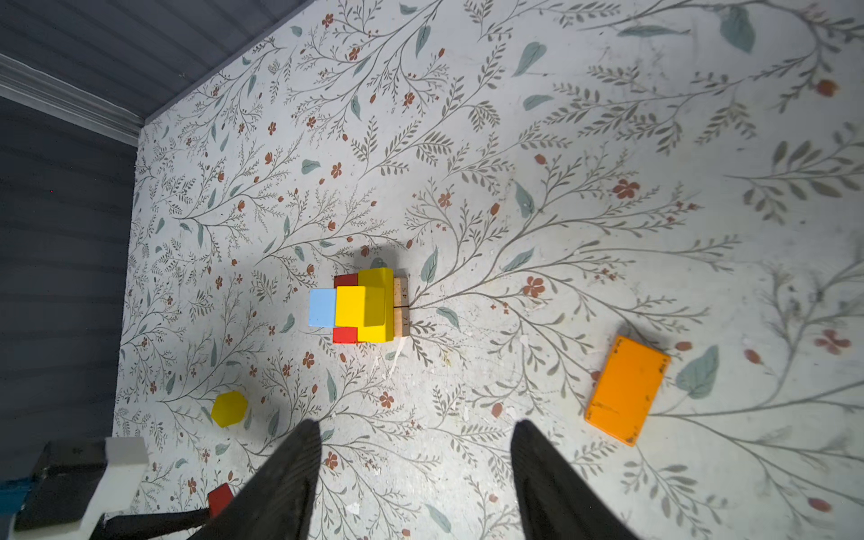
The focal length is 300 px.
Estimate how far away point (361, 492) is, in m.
0.282
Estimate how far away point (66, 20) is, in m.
0.446
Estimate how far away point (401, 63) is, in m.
0.323
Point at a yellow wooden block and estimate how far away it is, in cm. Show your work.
Position in the image: (358, 300)
Edges: (336, 306), (383, 306)
Apparent span = 383 - 336 = 47 px
True span ≈ 3.8 cm
Depth = focal length * true span / apparent span = 300 * 3.8 / 47 = 24.3 cm
